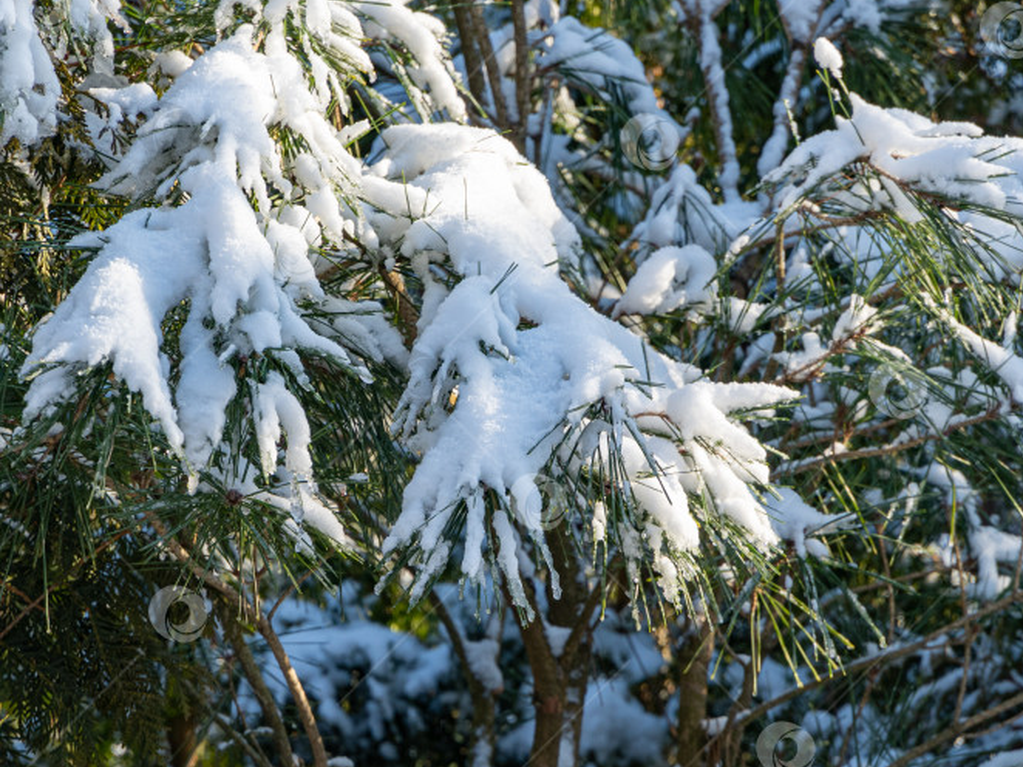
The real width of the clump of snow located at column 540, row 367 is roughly 16 inches.
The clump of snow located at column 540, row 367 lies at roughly 62 inches from the camera.
